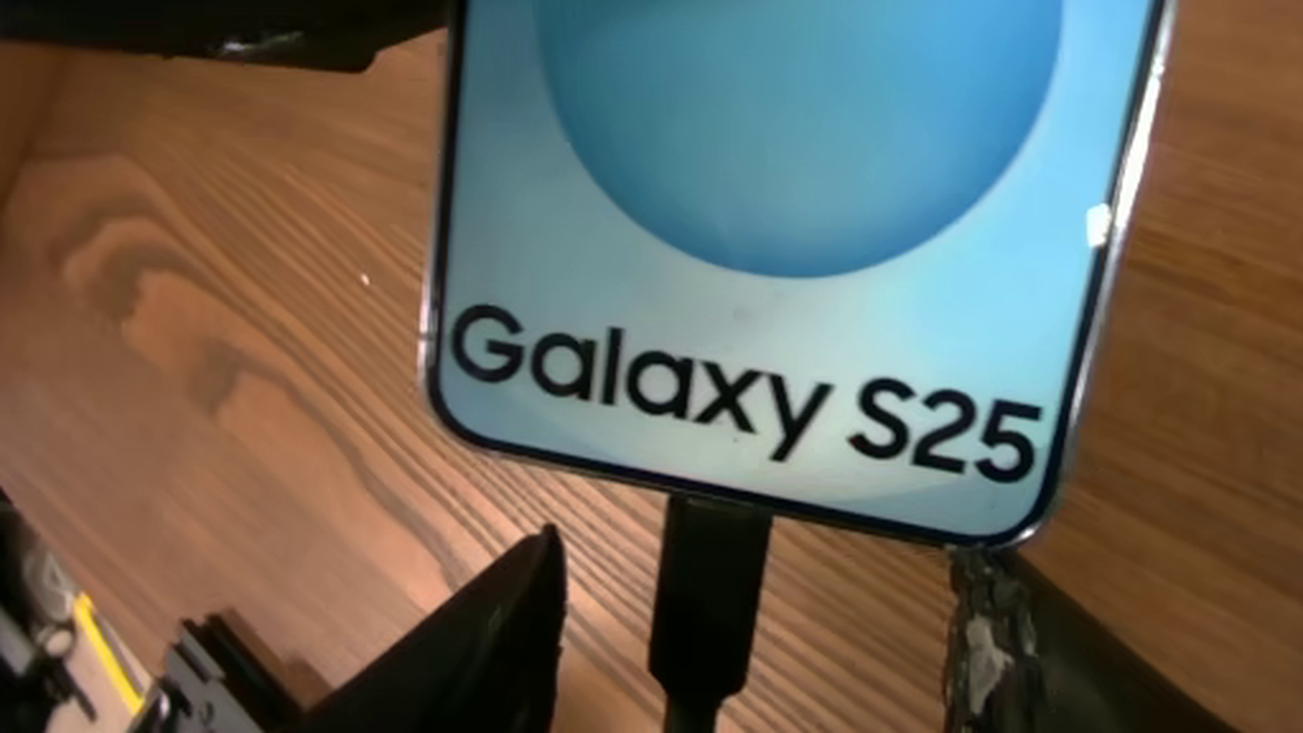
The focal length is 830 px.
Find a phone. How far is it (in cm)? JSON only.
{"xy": [800, 113], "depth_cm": 7.9}
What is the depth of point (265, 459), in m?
0.449
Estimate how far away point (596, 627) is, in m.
0.344
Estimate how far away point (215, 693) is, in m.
0.405
